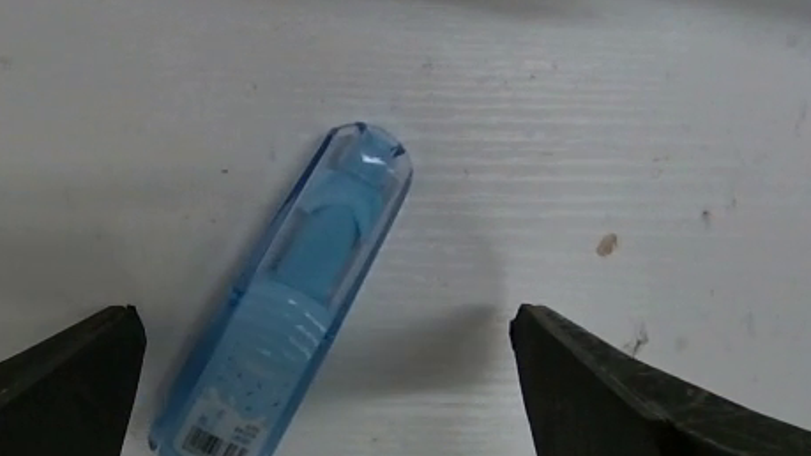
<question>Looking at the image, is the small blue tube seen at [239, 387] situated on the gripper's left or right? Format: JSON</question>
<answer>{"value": "left"}</answer>
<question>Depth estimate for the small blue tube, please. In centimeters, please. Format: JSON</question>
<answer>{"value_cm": 14.5}</answer>
